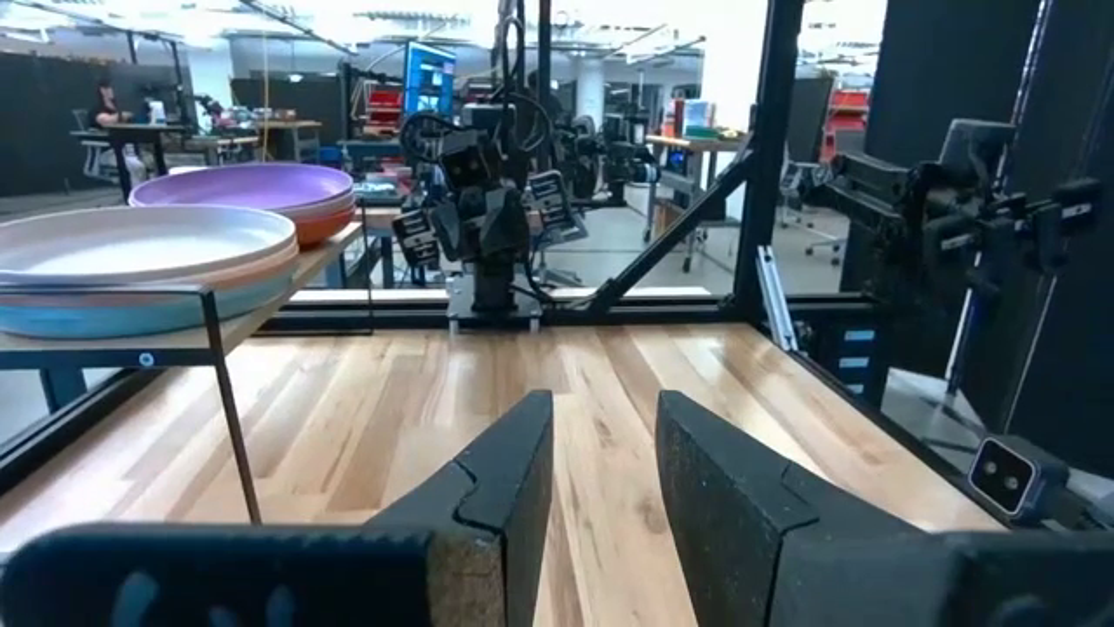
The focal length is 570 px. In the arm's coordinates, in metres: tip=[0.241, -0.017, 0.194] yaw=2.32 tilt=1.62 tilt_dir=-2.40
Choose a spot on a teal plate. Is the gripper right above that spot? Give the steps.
Teal plate: at (105, 314)
Spot straight below the gripper: below the picture
Error right in the picture ≈ -0.255 m
Error up in the picture ≈ 0.188 m
Picture right, in the arm's axes = (cos(yaw), sin(yaw)) = (cos(2.32), sin(2.32)) = (-0.681, 0.732)
Picture up, in the arm's axes = (-sin(yaw), cos(yaw)) = (-0.732, -0.681)
Move = error right × picture right + error up × picture up = -0.255 × (-0.681, 0.732) + 0.188 × (-0.732, -0.681) = (0.036, -0.315) m
New position = tip + move = (0.241, -0.017) + (0.036, -0.315) = (0.277, -0.332) m
Distance to move = √(0.036² + (-0.315)²) = 0.317 m
Lined up (within 0.02 m)? 0.317 ≥ 0.02, so no
